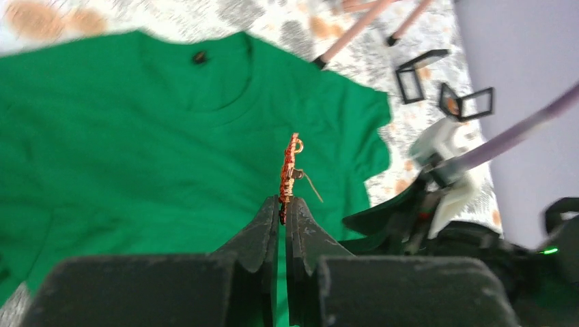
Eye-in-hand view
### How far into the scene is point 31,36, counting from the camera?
260 mm

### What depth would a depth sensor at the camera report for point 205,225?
315 mm

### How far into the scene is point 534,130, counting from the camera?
145 mm

